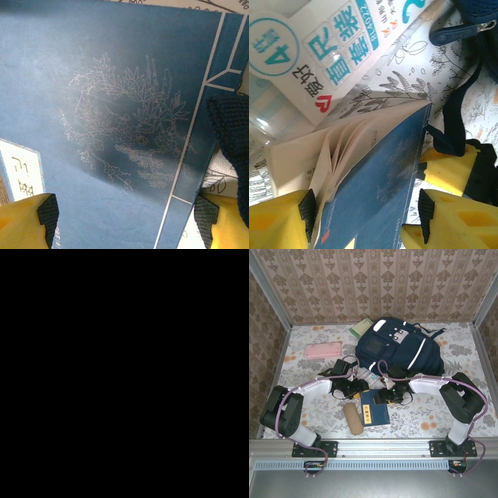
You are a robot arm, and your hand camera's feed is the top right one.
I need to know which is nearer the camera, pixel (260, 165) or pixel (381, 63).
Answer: pixel (260, 165)
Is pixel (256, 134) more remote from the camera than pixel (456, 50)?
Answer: no
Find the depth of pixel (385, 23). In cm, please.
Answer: 10.7 cm
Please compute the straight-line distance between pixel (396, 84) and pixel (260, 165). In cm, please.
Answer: 9.9 cm
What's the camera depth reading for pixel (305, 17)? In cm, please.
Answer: 7.9 cm
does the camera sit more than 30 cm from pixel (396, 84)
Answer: no
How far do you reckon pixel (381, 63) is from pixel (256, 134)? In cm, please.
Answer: 8.1 cm
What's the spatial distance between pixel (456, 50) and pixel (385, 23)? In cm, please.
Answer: 9.8 cm
